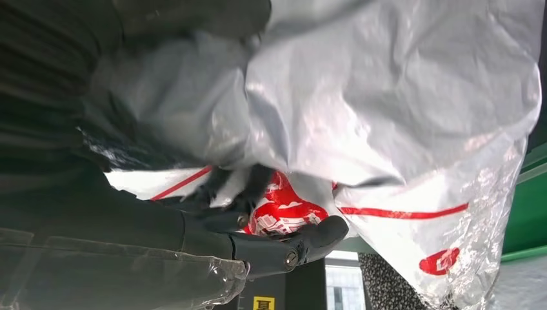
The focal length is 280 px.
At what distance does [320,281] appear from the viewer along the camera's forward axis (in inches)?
12.06

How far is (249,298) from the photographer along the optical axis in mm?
288

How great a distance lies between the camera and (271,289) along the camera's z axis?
29.4 centimetres
